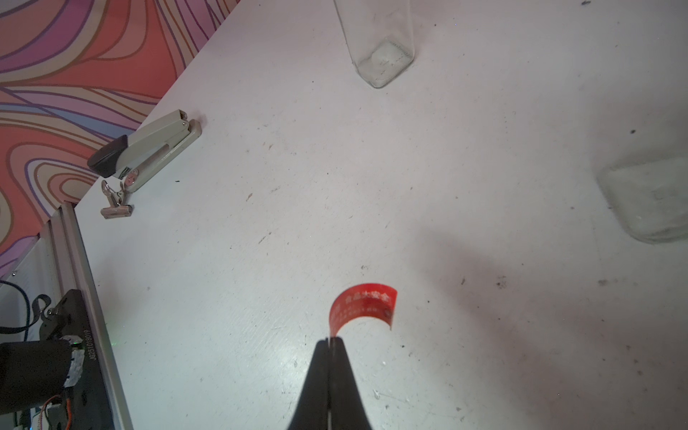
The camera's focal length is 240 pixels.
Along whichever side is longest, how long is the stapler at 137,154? 138mm
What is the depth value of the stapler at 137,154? 342mm
